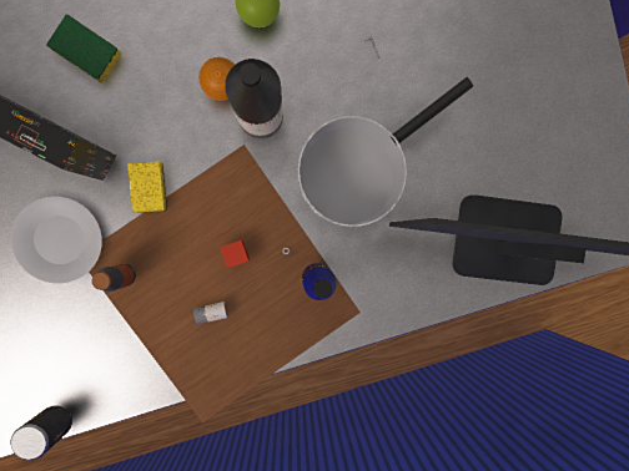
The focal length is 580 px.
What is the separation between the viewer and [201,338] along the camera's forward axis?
1173 mm

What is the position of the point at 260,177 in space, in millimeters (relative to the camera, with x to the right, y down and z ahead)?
(-106, -114, 1176)

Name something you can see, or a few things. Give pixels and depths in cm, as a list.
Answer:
- sponge [84, 47]: 113.1 cm
- bottle [255, 97]: 90.9 cm
- cube [235, 253]: 113.2 cm

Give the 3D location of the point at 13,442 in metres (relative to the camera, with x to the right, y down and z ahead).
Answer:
(-0.534, 0.370, 1.040)

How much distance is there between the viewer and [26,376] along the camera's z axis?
1.160 m

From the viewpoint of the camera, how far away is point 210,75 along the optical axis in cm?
110.2

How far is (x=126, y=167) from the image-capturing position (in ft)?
3.827

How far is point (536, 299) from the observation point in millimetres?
2017

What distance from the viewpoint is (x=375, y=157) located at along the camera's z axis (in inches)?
46.53

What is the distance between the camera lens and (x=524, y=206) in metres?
1.189

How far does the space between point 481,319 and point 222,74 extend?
1323 millimetres

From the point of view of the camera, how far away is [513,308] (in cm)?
201.4

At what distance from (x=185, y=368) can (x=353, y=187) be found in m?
0.499

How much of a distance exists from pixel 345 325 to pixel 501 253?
1.142 feet

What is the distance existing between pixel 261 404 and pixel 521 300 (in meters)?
0.984
